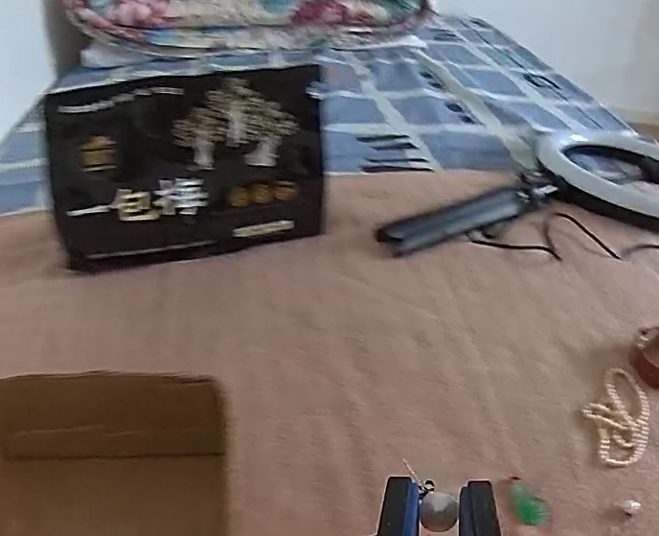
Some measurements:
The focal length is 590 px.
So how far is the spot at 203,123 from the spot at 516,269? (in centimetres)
The distance is about 29.1 centimetres.
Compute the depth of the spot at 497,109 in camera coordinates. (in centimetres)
I'd estimate 86.8 centimetres.
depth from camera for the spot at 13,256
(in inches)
The camera is 19.8 inches from the spot at 13,256.
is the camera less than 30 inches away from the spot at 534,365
Yes.
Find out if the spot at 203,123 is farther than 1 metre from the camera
No.
